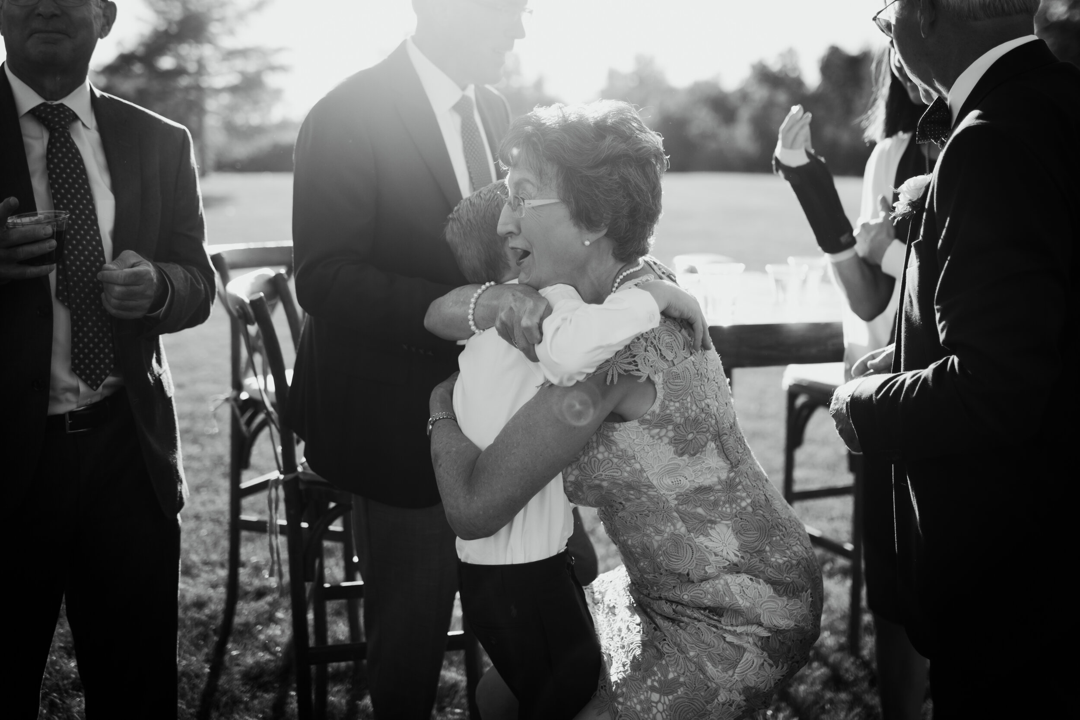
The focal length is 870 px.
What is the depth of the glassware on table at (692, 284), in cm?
351.0
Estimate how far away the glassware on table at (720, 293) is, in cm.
334.0
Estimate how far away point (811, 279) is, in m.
3.83
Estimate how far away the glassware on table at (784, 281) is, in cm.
376.0
